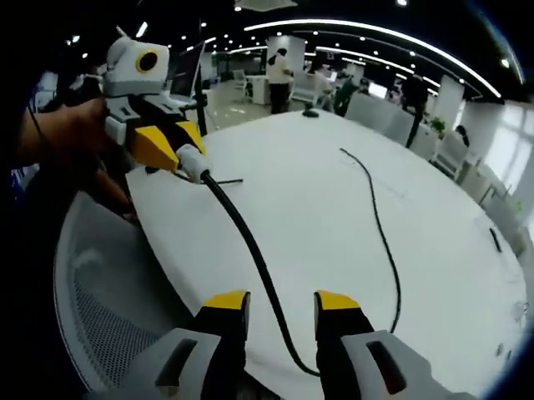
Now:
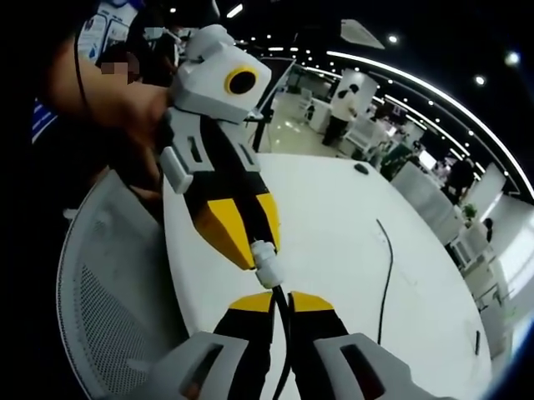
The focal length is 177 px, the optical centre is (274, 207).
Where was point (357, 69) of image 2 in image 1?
[279, 33]
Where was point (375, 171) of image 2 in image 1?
[325, 112]
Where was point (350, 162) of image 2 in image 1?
[297, 113]
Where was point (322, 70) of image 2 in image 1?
[246, 47]
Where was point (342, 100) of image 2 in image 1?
[274, 65]
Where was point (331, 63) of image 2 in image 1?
[253, 38]
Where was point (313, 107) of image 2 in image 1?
[250, 84]
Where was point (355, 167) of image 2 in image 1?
[304, 114]
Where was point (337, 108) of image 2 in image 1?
[272, 75]
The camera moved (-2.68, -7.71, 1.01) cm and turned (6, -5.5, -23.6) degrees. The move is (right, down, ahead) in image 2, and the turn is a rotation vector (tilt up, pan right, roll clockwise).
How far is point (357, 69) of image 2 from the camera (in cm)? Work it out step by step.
In image 1: (279, 33)
Lens distortion: too large to triangulate
Depth by eye ≈ 376.5 cm
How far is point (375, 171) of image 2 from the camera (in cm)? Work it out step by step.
In image 1: (325, 112)
Lens distortion: too large to triangulate
Depth by eye ≈ 103.3 cm
